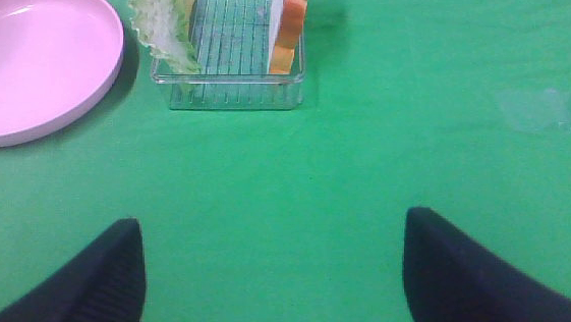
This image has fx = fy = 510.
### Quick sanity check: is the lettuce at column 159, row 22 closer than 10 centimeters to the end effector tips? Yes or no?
No.

